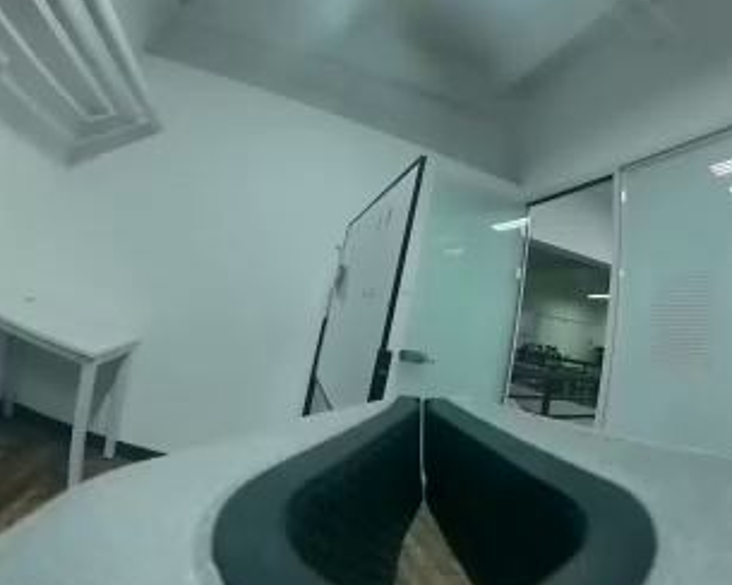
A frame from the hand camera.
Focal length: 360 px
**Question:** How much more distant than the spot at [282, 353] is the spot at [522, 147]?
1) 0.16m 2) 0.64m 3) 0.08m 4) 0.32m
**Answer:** 2)

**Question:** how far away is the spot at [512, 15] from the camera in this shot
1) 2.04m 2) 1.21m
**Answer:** 1)

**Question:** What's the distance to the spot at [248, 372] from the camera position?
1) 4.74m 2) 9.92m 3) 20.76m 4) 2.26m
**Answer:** 4)

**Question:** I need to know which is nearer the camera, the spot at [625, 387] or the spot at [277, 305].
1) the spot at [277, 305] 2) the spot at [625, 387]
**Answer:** 2)

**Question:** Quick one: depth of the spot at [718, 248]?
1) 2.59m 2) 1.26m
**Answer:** 2)

